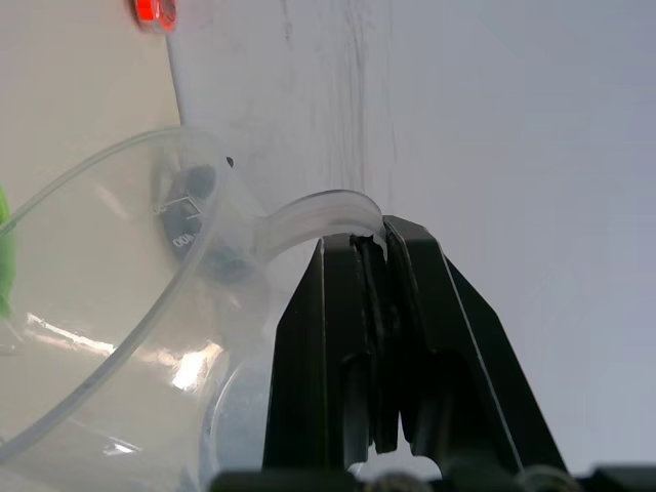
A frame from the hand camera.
Pixel 312,74 is at a depth of 593 millimeters.
Depth-wise, of pixel 347,260 and pixel 299,103, the nearer is pixel 347,260.
Pixel 280,77 is at a depth of 606 millimeters.
Looking through the camera, pixel 368,125 is about 578 millimeters away.
